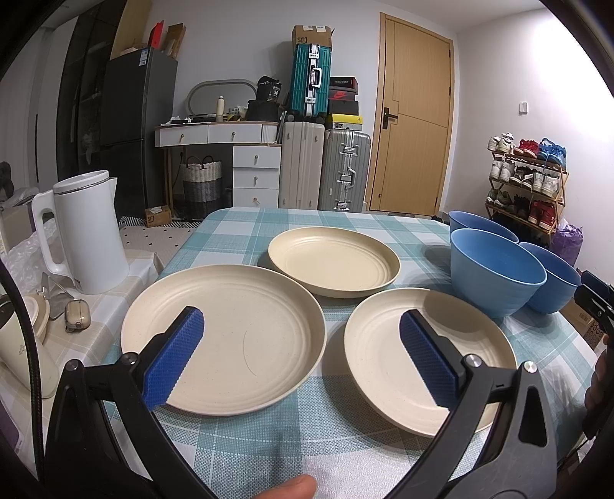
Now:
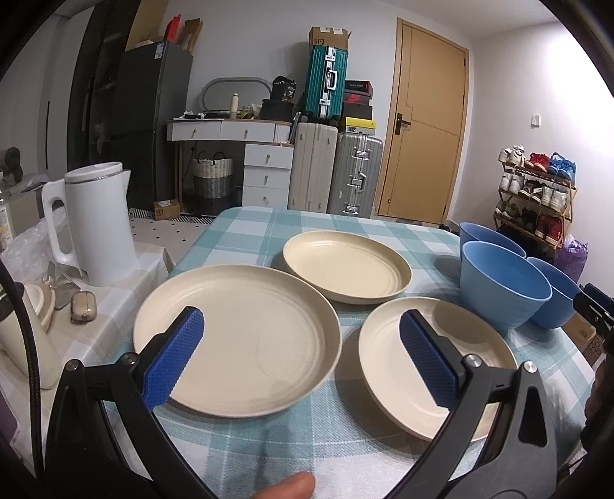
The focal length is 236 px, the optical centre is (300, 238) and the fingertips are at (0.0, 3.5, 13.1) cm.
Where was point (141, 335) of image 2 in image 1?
[129, 339]
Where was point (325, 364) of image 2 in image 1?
[311, 360]
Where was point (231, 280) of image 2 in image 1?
[217, 280]
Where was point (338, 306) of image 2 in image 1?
[324, 301]
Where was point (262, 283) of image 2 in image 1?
[248, 282]
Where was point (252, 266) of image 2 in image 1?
[238, 266]
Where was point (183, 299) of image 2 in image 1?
[171, 301]
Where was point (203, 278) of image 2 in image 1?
[190, 279]
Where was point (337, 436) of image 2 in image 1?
[325, 433]
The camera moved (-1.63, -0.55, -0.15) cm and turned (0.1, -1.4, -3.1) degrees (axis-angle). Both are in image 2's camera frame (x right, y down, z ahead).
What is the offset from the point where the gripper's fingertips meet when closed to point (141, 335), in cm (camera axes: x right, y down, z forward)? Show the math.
Same point in image 1: (129, 339)
Lens distortion: too large to triangulate
Estimated depth ≈ 19.1 cm
Right of the camera ≈ -16.8 cm
Down from the camera ≈ 10.3 cm
From the fingertips = (right, down, depth) − fingertips = (-16.8, 10.3, 19.1) − (0.0, 3.5, 13.1) = (-16.8, 6.8, 6.0) cm
Between the fingers? no
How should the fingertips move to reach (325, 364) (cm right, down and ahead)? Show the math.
Same point in image 1: (311, 360)
Lens distortion: too large to triangulate
Estimated depth ≈ 21.2 cm
Right of the camera ≈ 2.6 cm
Down from the camera ≈ 12.8 cm
From the fingertips = (right, down, depth) − fingertips = (2.6, 12.8, 21.2) − (0.0, 3.5, 13.1) = (2.6, 9.3, 8.1) cm
Between the fingers? no
